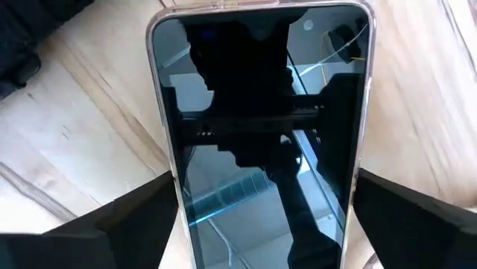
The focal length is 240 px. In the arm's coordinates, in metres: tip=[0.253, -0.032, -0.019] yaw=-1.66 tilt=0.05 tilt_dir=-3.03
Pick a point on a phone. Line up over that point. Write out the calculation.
Phone: at (261, 66)
Where the gripper would land: (263, 176)
Offset right in the image: about -0.003 m
Offset up in the image: about 0.050 m
Image right, in the arm's axes = (cos(yaw), sin(yaw)) = (cos(-1.66), sin(-1.66)) = (-0.089, -0.996)
Image up, in the arm's axes = (-sin(yaw), cos(yaw)) = (0.996, -0.089)
Move = offset right * image right + offset up * image up = -0.003 * (-0.089, -0.996) + 0.050 * (0.996, -0.089) = (0.050, -0.001) m
Goal = tip + move = (0.253, -0.032) + (0.050, -0.001) = (0.303, -0.033) m
Length of the move = sqrt(0.050^2 + (-0.001)^2) = 0.050 m
Lined up before moving (within 0.02 m)? 0.050 >= 0.02, so no
